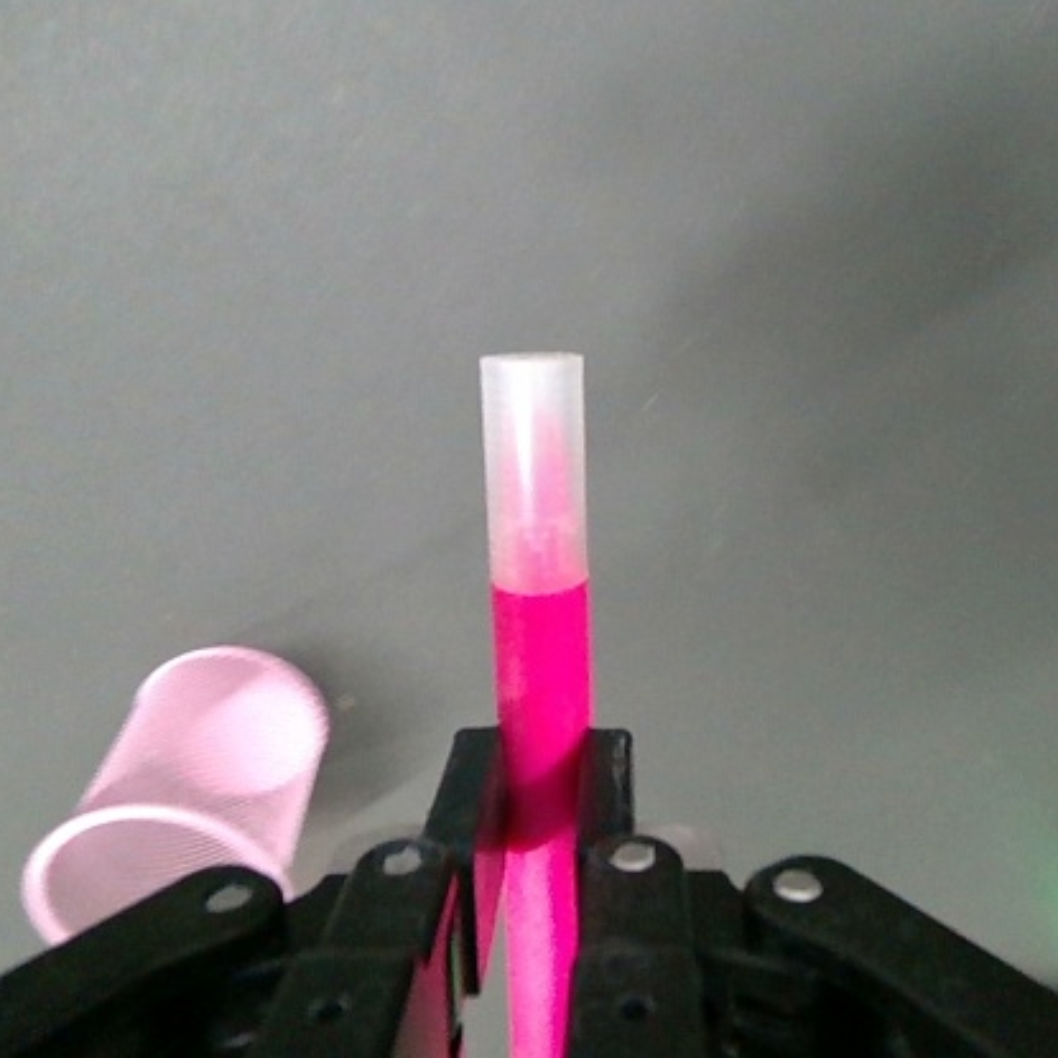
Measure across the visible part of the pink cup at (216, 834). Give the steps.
Physical size ≈ 8.4 cm
Endpoints: (104, 760), (289, 883)
Size in pixels = √((289 − 104)² + (883 − 760)²) = 222 px
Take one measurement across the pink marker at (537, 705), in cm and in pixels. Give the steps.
Physical size ≈ 1.4 cm
Endpoints: (499, 707), (593, 704)
Size in pixels = √((593 − 499)² + (707 − 704)²) = 94 px
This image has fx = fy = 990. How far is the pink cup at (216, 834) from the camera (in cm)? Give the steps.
Distance = focal length × physical size ÷ size in pixels = 990 × 8.4 ÷ 222 = 37.5 cm
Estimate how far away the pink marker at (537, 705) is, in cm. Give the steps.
Distance = focal length × physical size ÷ size in pixels = 990 × 1.4 ÷ 94 = 14.7 cm
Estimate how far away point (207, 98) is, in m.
0.330
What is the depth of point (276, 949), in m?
0.109
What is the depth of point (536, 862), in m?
0.143
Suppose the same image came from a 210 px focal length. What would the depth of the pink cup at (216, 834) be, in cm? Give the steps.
Distance = focal length × physical size ÷ size in pixels = 210 × 8.4 ÷ 222 = 7.9 cm
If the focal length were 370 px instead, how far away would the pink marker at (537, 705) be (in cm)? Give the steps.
Distance = focal length × physical size ÷ size in pixels = 370 × 1.4 ÷ 94 = 5.5 cm
